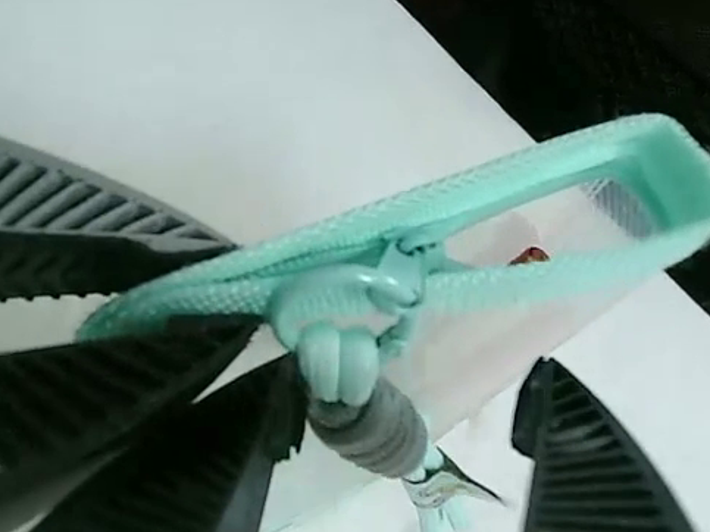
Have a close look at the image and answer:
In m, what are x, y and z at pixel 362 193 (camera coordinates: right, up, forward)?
(0.004, 0.041, 0.373)

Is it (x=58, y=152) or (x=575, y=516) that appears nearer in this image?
(x=575, y=516)

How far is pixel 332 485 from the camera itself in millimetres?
294

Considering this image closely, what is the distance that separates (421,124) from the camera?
41.2 cm

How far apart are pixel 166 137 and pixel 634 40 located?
505 mm

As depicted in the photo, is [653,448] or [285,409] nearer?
[285,409]

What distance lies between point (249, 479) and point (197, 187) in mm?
256

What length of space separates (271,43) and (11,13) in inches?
5.52

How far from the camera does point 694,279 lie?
30.13 inches

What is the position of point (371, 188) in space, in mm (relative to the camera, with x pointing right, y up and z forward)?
(9, 44, 377)

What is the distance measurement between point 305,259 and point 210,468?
0.040 metres

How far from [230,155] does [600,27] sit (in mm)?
477

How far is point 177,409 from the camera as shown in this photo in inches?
4.11

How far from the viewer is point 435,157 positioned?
40.6cm

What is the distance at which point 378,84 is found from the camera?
41.3 cm

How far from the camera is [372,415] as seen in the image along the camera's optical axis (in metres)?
0.124

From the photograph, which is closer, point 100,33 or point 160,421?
point 160,421

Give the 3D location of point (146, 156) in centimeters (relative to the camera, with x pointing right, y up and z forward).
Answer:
(-10.5, 5.5, 33.1)

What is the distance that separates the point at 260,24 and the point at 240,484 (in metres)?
0.355

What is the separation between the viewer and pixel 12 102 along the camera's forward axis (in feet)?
1.037

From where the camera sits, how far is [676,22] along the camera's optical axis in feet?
2.034
